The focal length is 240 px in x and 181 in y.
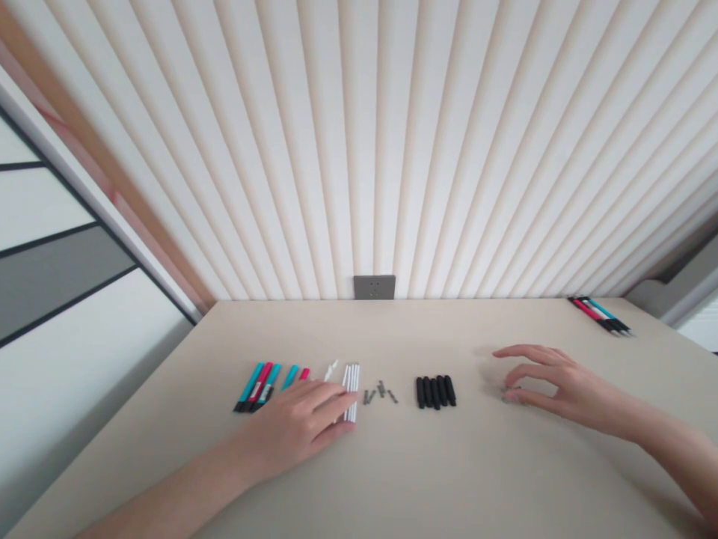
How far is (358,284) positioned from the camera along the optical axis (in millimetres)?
509

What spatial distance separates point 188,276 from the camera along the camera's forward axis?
0.501 metres

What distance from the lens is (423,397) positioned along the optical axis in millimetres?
328

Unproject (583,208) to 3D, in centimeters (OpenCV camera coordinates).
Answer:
(37.7, -13.7, 37.8)

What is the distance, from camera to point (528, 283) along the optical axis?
0.519 meters

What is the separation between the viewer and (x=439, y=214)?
3.246 ft

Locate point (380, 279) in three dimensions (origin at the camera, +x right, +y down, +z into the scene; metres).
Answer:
(0.047, 0.028, 0.497)

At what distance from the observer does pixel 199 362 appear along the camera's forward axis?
39.7cm

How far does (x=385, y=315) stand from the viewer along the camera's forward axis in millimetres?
495

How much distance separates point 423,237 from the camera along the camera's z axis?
3.487 feet

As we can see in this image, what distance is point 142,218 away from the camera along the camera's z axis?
0.398 meters

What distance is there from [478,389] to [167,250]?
23.73 inches

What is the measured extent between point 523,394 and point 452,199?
891 millimetres

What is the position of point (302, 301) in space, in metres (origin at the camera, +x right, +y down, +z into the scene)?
(-0.127, 0.095, 0.550)
